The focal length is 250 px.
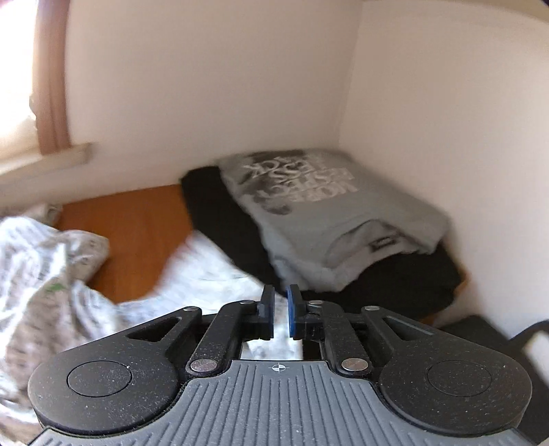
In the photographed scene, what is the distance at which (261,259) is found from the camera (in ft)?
0.992

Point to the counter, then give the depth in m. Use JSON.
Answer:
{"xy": [137, 219], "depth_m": 0.377}

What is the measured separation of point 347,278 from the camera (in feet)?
0.956

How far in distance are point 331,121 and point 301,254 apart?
16.01 inches

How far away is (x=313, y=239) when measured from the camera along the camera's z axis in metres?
0.317

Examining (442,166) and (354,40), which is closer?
(442,166)

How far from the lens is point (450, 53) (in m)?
0.280

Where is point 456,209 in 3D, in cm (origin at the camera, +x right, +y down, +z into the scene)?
(28.9, -3.9, 34.0)

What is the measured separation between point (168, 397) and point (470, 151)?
438 millimetres

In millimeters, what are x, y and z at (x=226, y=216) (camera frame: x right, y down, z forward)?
(-71, -25, 374)

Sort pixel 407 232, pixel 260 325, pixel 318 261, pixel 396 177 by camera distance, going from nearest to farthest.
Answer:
pixel 260 325
pixel 318 261
pixel 407 232
pixel 396 177

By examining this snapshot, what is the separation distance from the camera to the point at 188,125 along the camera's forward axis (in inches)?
17.18

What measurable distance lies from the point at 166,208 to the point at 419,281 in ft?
1.362

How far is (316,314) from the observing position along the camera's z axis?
3.64 inches

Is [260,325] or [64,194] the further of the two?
[64,194]

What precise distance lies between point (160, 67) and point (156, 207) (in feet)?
0.826

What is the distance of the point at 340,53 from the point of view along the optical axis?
1.546ft

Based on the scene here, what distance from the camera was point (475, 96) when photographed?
267 mm
